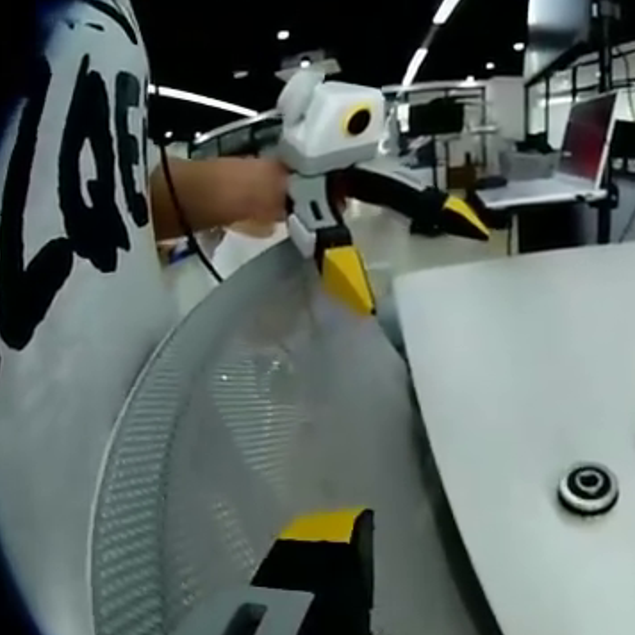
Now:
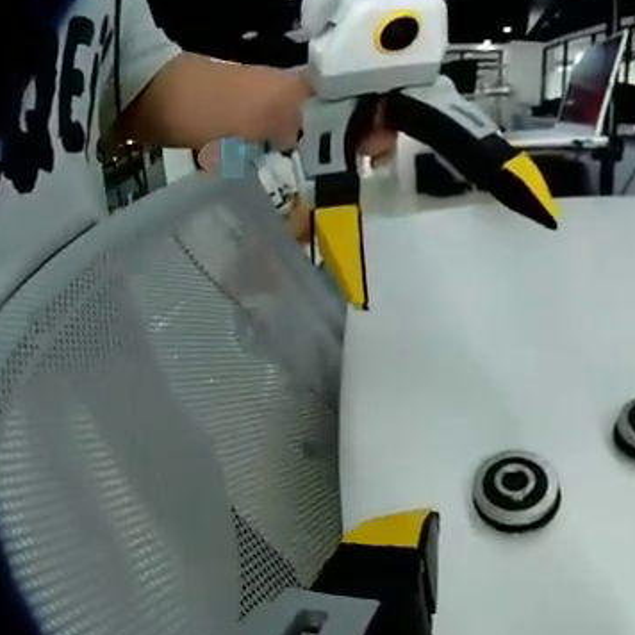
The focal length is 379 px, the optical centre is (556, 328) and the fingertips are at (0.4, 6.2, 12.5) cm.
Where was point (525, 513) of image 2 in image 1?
[596, 501]
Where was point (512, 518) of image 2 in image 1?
[587, 505]
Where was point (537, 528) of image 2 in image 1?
[604, 513]
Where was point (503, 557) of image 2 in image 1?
[581, 535]
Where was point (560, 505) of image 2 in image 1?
[619, 496]
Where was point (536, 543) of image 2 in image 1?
[603, 523]
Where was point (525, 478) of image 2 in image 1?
[596, 479]
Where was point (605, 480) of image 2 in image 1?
out of view
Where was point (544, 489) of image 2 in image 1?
[609, 485]
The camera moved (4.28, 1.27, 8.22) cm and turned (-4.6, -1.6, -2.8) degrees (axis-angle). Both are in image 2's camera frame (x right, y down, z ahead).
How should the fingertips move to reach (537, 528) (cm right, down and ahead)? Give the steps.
Match in image 1: (604, 513)
Lens distortion: too large to triangulate
Depth by eye ≈ 16.0 cm
Right of the camera ≈ -0.9 cm
Down from the camera ≈ 9.4 cm
From the fingertips = (right, down, depth) - fingertips = (-0.9, 9.4, 16.0) - (0.4, 6.2, 12.5) = (-1.3, 3.2, 3.5) cm
If I closed now, would that point be between the fingertips? no
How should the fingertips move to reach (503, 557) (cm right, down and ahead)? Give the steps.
Match in image 1: (581, 535)
Lens distortion: too large to triangulate
Depth by eye ≈ 15.4 cm
Right of the camera ≈ -2.5 cm
Down from the camera ≈ 10.7 cm
From the fingertips = (right, down, depth) - fingertips = (-2.5, 10.7, 15.4) - (0.4, 6.2, 12.5) = (-2.9, 4.5, 2.9) cm
If I closed now, would that point be between the fingertips? no
